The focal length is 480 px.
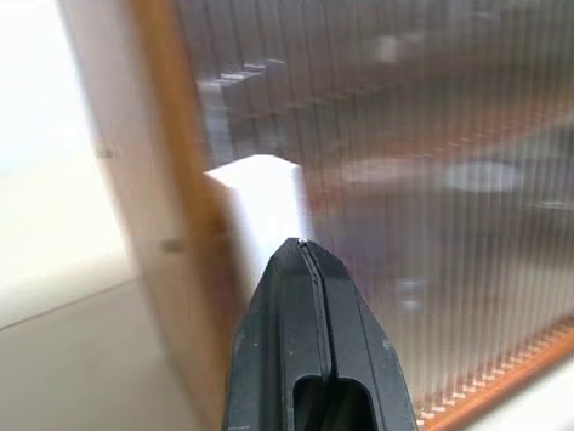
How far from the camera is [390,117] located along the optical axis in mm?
135

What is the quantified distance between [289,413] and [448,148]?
0.109 m

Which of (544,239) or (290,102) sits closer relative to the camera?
(290,102)

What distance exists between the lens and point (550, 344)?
0.230m

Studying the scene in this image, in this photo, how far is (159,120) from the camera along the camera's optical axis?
0.347ft

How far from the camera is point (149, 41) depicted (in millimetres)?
99

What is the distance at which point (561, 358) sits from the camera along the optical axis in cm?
23.7

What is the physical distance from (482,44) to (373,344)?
0.105 m

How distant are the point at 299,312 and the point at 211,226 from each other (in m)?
0.042

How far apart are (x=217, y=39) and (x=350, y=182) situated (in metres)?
0.054

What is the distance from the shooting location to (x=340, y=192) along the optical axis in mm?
134

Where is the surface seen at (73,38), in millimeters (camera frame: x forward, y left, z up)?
(167, 76, 63)

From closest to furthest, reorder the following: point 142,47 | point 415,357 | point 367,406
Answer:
1. point 367,406
2. point 142,47
3. point 415,357

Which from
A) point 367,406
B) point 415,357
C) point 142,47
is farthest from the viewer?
point 415,357

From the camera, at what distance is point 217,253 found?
11.6 centimetres

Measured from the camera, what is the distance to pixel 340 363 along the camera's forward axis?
0.234 feet

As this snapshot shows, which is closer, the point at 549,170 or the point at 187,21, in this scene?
the point at 187,21

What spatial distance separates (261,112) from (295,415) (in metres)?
0.071

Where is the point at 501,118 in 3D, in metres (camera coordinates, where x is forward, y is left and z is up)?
(0.156, -0.069, 0.031)

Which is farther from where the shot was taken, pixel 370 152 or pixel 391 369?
pixel 370 152

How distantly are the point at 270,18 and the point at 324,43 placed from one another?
0.052ft

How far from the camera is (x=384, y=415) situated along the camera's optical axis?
67 mm

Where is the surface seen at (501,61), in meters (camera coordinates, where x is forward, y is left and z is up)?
(0.146, -0.065, 0.047)
